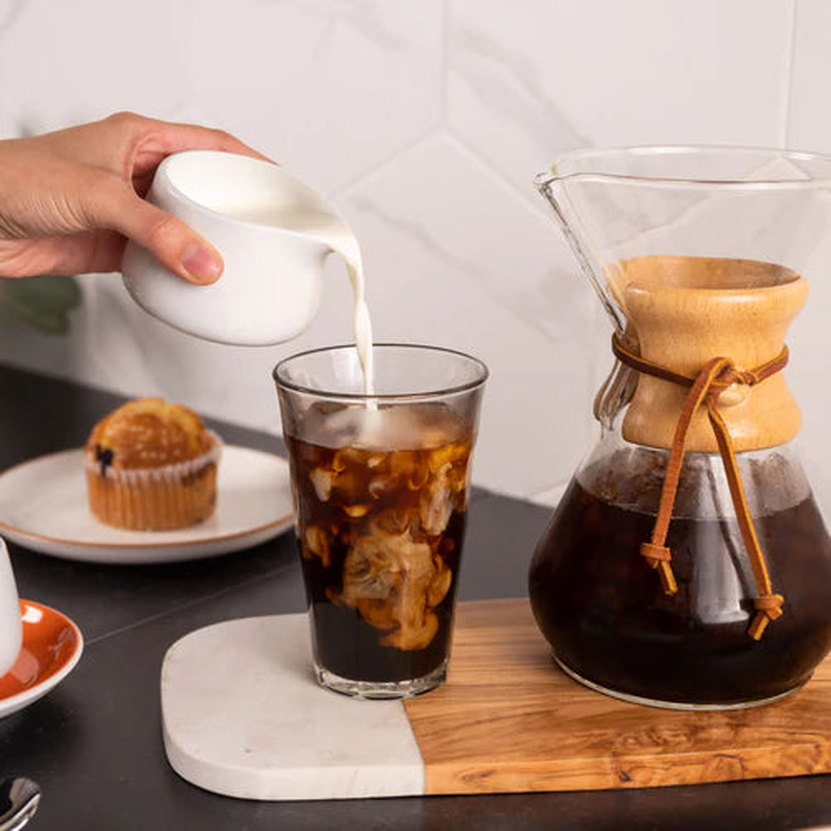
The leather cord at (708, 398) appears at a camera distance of 78.8 centimetres.
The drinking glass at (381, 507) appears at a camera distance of 80.9 centimetres.
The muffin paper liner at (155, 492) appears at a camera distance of 106.7 centimetres.
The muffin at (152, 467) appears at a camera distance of 107.2 centimetres.
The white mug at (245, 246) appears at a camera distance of 81.0 centimetres.
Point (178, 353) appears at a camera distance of 130.6 centimetres.
